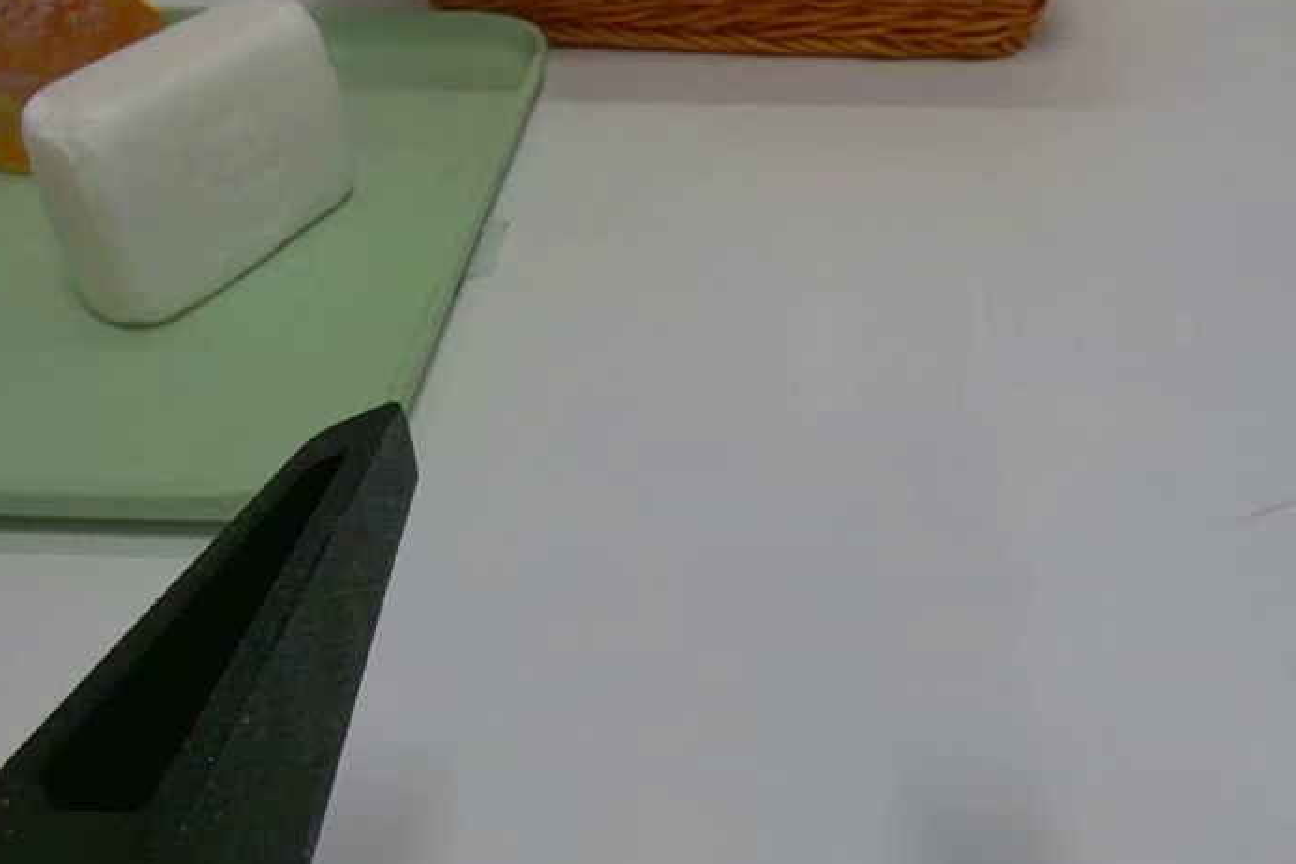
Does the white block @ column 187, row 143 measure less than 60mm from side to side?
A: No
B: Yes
A
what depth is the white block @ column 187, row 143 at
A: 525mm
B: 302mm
B
